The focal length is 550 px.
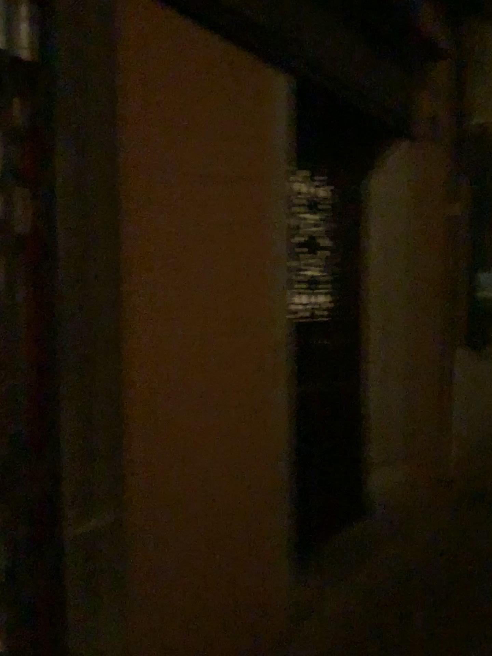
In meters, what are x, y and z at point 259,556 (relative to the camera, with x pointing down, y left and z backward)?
(0.80, -0.05, -1.85)

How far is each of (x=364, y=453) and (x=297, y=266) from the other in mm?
1299

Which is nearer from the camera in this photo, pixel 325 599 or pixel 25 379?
pixel 25 379

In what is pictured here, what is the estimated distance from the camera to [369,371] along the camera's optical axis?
2.88 meters

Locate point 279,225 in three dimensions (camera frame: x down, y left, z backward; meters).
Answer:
(-0.33, -0.12, -1.90)

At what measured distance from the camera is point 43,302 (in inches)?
52.8

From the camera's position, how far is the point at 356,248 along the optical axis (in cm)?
276

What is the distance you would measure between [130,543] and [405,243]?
81.8 inches

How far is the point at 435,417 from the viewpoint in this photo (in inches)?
116

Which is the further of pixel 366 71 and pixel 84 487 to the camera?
pixel 366 71

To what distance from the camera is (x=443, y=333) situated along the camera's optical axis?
3064mm

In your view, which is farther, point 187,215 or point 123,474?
point 187,215

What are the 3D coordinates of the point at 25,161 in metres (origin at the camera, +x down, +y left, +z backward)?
(-0.36, 0.50, -1.24)

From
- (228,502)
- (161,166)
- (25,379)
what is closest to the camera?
(25,379)

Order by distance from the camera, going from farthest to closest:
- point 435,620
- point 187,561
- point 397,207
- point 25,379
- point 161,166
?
point 397,207, point 435,620, point 187,561, point 161,166, point 25,379

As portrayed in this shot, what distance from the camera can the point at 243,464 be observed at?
1.77 m

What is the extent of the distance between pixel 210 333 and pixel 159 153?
53cm

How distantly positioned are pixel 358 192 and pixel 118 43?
5.50 feet

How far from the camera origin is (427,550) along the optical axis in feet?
8.72

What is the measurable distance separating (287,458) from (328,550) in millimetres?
752

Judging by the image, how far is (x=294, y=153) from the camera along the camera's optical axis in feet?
6.64

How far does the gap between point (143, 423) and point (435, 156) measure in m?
2.31

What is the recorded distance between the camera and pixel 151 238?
1.44m
